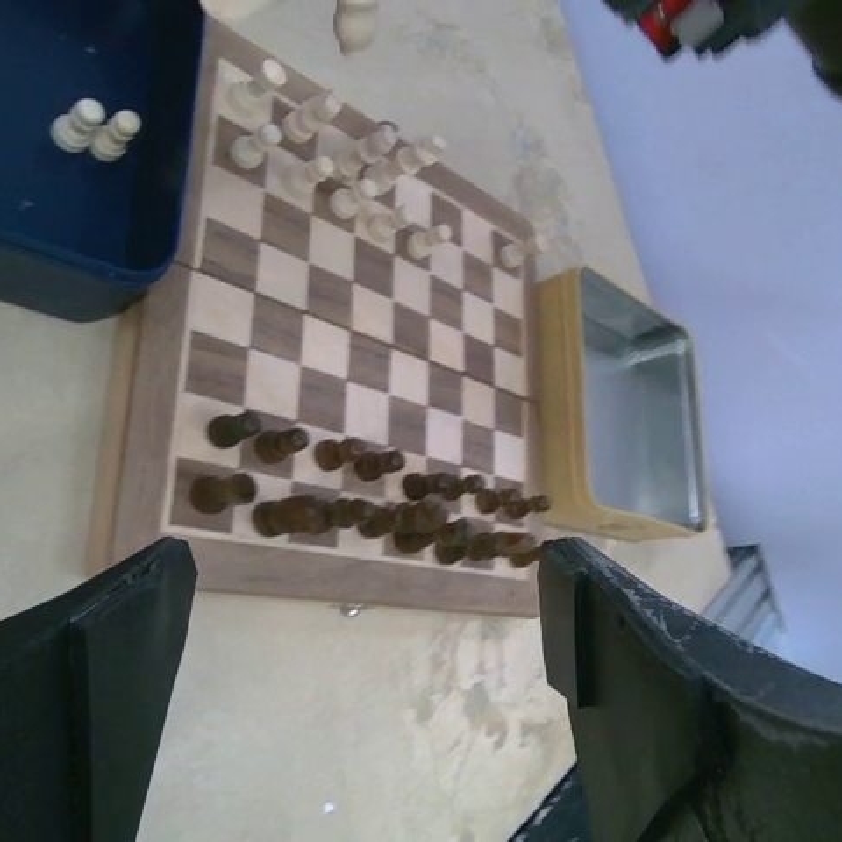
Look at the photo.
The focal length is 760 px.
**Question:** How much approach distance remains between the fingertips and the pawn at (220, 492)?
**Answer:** 11.5cm

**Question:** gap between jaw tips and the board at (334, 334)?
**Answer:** 26.8cm

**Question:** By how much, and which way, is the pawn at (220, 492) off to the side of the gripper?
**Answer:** Left by 7.5cm

